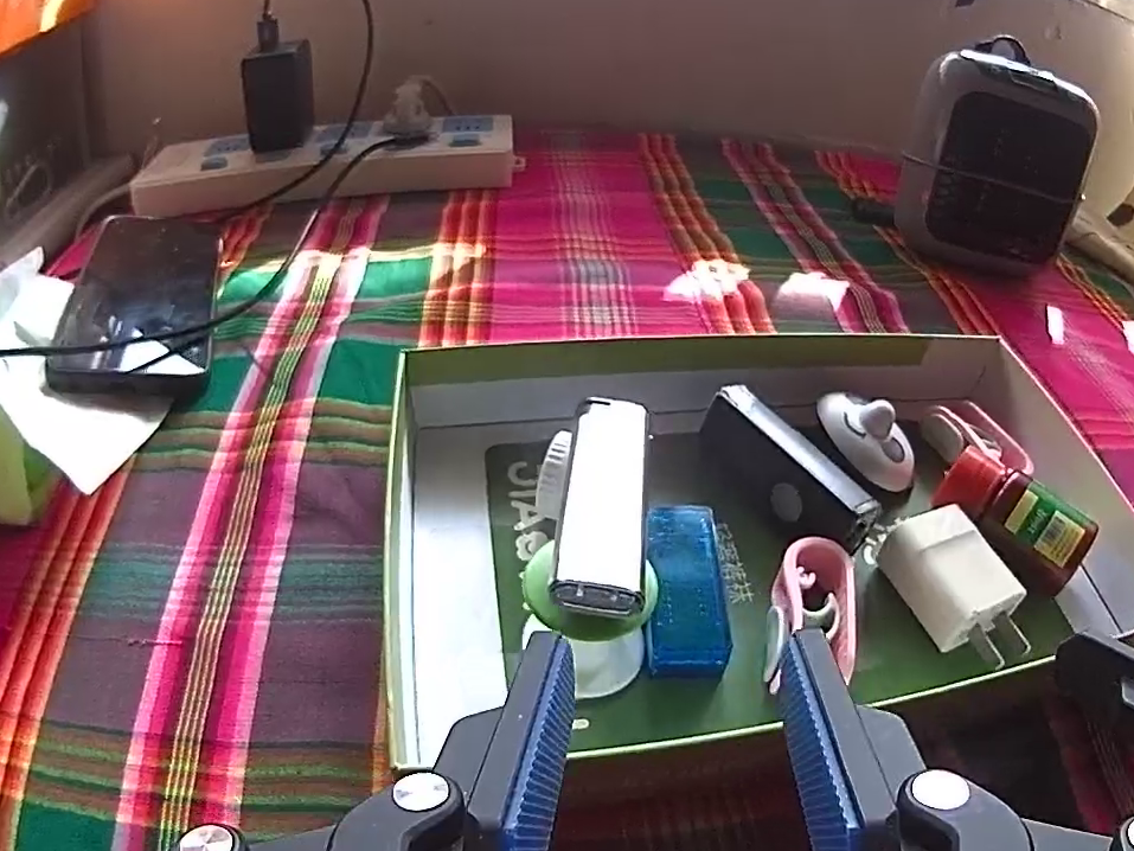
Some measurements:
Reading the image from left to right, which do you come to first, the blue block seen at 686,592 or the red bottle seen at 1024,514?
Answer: the blue block
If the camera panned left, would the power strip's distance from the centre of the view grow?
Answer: no
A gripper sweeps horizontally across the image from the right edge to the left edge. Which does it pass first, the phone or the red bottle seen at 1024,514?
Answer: the red bottle
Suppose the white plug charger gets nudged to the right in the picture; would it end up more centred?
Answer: no
